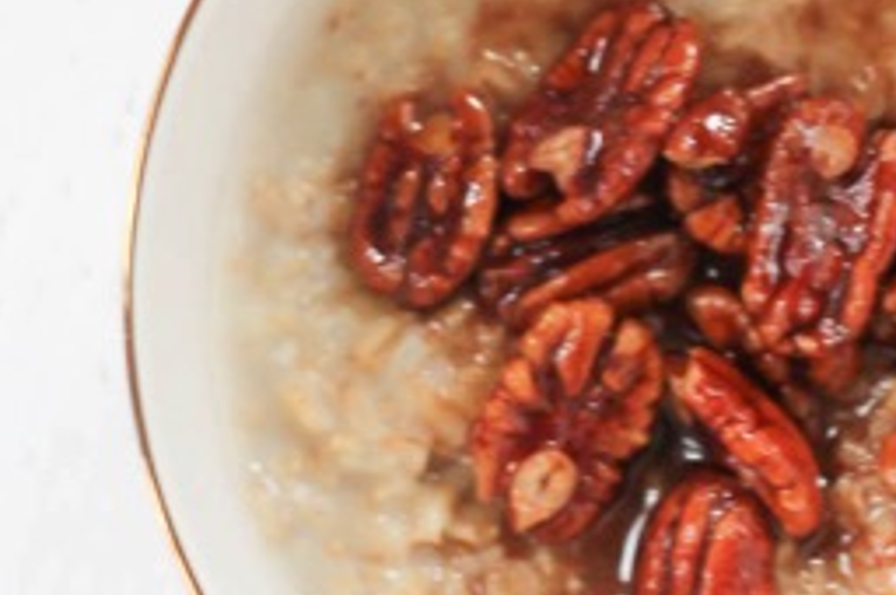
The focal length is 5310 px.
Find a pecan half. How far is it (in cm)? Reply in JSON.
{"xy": [824, 232], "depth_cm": 62.9}
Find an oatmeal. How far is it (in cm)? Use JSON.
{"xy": [771, 327], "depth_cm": 62.6}
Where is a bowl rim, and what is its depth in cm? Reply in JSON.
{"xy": [197, 575], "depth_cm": 60.2}
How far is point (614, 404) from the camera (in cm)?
62.5
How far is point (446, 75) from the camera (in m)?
0.638
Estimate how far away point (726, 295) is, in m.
0.631
